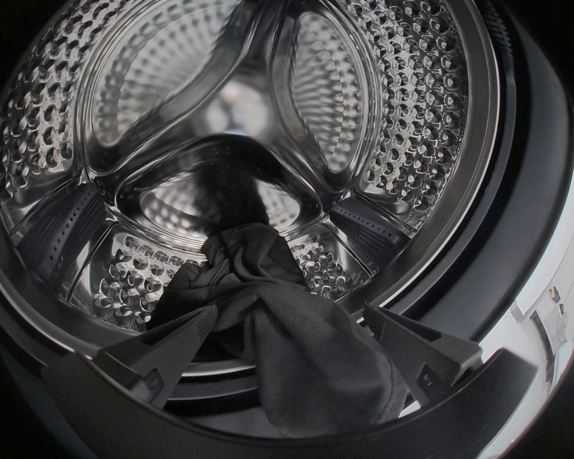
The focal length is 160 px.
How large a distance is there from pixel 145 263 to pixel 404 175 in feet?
1.385

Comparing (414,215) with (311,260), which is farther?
(311,260)

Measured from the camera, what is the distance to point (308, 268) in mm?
278

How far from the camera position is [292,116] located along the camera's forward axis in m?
0.188

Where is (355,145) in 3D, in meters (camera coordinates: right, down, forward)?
(0.137, -0.167, 0.271)

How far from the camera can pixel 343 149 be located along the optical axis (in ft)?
0.887

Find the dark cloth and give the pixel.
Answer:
(298,359)

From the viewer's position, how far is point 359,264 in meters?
0.241

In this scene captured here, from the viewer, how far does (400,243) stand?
0.180 m

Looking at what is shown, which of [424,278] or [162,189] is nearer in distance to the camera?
[424,278]

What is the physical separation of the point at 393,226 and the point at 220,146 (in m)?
0.267

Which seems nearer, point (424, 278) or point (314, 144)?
point (424, 278)

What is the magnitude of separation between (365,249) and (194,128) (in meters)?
0.295

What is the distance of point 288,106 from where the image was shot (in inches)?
6.90

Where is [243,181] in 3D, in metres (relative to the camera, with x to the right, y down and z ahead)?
(-0.068, -0.075, 0.233)

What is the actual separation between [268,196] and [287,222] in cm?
7.7

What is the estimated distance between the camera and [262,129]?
0.600 ft

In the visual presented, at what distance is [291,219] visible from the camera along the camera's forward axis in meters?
0.321
